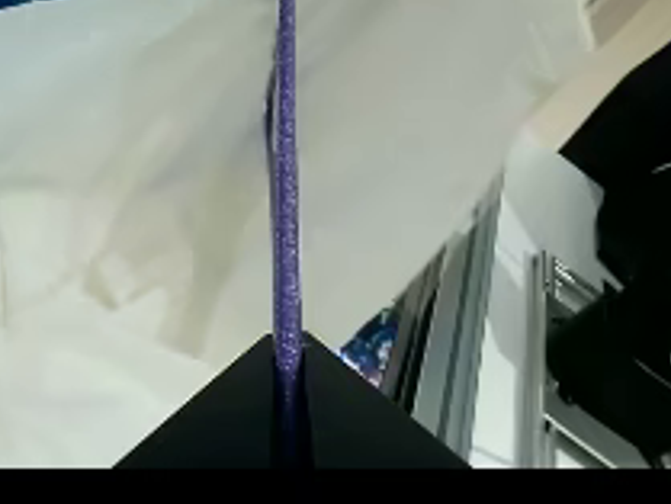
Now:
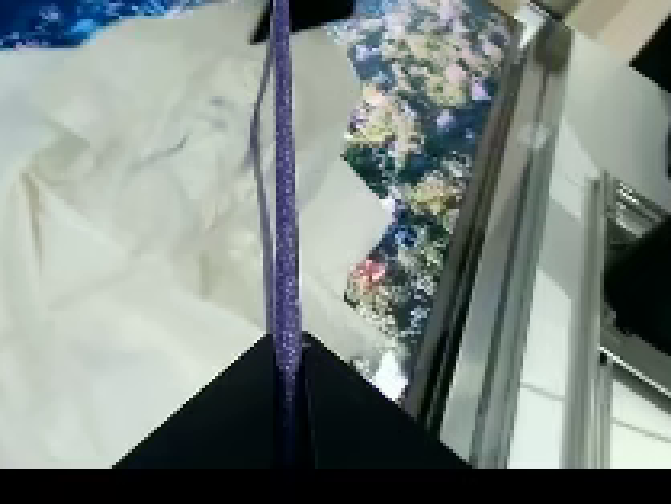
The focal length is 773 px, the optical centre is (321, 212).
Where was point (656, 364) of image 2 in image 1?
[595, 434]
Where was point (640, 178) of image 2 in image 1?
[572, 258]
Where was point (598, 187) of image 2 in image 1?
[537, 264]
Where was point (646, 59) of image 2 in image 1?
[573, 148]
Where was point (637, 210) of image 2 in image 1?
[571, 287]
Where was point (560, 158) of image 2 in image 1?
[501, 235]
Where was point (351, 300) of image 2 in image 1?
hidden
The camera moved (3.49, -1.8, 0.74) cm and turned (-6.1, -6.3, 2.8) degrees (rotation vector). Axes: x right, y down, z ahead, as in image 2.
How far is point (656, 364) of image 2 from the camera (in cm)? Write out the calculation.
Same point in image 1: (595, 434)
Lens distortion: small
Corrected for the turn = (595, 434) rotated by (6.1, 6.3, -2.8) degrees = (696, 340)
Shift in x = 696 - 656 = 40 px
Pixels from centre = 696 - 321 = 375 px
Depth = (focal length × move right - pixels from centre × move ahead) / shift = (773 × 3.49 - 375 × 0.74) / 40 = (2697.77 - 277.5) / 40 = 2420.27 / 40 = 60.5 cm
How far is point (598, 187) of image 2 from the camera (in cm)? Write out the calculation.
Same point in image 1: (537, 264)
Lens distortion: small
Corrected for the turn = (537, 264) rotated by (6.1, 6.3, -2.8) degrees = (632, 169)
Shift in x = 632 - 598 = 34 px
Pixels from centre = 632 - 321 = 311 px
Depth = (focal length × move right - pixels from centre × move ahead) / shift = (773 × 3.49 - 311 × 0.74) / 34 = (2697.77 - 230.14) / 34 = 2467.63 / 34 = 72.6 cm
